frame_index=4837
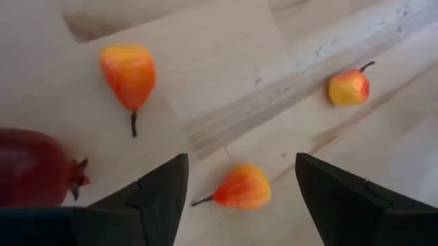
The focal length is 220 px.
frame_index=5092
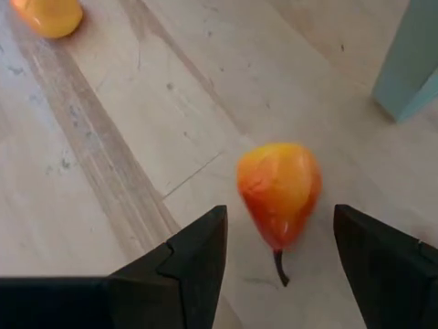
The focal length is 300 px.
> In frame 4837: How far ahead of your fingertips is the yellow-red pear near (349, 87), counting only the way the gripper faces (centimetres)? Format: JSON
{"answer_cm": 7.4}
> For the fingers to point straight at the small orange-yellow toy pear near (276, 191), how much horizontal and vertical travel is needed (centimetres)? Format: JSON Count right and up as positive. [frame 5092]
{"right_cm": -0.2, "up_cm": 1.3}
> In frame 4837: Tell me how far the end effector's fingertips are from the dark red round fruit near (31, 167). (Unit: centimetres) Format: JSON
{"answer_cm": 8.8}
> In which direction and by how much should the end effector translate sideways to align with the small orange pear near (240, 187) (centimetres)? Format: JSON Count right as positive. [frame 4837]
{"right_cm": 0.3}
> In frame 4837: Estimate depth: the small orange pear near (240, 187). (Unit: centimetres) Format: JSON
{"answer_cm": 13.7}
